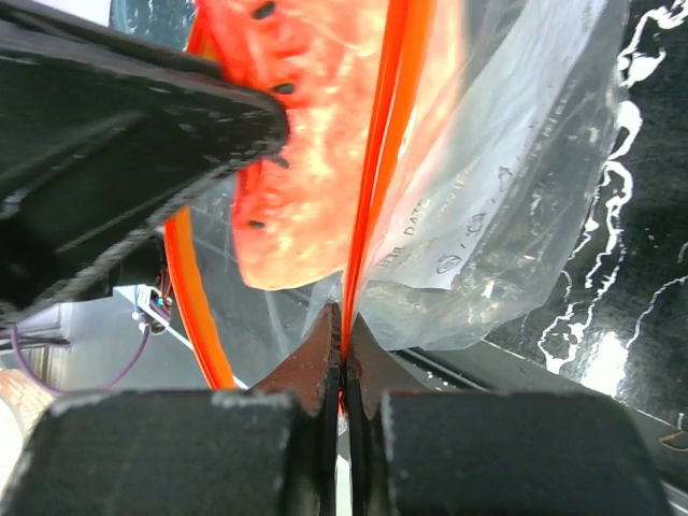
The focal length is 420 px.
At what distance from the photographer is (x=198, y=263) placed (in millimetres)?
521

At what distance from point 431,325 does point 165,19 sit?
0.52m

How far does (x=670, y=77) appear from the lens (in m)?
0.24

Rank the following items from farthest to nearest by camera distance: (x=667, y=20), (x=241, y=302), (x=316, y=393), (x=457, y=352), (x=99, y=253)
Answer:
1. (x=241, y=302)
2. (x=457, y=352)
3. (x=667, y=20)
4. (x=99, y=253)
5. (x=316, y=393)

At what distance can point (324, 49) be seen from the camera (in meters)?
0.10

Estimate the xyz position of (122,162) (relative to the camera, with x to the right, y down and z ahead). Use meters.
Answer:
(-0.052, -0.023, 0.095)

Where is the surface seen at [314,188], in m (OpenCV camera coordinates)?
(-0.010, -0.022, 0.127)

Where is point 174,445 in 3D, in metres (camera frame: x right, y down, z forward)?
(-0.013, 0.014, 0.032)

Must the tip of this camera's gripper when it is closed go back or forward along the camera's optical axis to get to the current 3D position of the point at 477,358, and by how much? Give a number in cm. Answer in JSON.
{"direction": "forward", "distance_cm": 17.2}

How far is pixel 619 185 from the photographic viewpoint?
26.1cm

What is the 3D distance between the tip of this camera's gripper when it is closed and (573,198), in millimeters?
207

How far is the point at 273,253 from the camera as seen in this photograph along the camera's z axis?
0.468 feet

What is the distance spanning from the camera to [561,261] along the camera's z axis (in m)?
0.28

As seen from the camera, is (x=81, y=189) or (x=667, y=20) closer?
(x=81, y=189)

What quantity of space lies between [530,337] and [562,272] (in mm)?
51

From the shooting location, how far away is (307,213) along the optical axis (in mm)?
133

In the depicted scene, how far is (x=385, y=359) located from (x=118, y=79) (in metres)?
0.08

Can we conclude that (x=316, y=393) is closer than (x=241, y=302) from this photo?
Yes

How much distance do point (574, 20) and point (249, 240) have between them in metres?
0.27

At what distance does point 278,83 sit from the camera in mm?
105

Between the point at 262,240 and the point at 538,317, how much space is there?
22.7cm

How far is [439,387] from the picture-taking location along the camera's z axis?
1.116ft

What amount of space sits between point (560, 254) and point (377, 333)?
15.6 cm

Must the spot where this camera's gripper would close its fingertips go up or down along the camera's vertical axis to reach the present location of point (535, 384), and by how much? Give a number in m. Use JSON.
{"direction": "down", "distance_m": 0.067}

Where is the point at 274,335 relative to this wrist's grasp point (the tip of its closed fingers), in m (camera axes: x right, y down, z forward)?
(-0.076, 0.058, 0.294)

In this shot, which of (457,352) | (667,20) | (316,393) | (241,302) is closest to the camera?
(316,393)

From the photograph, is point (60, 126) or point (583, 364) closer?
point (60, 126)
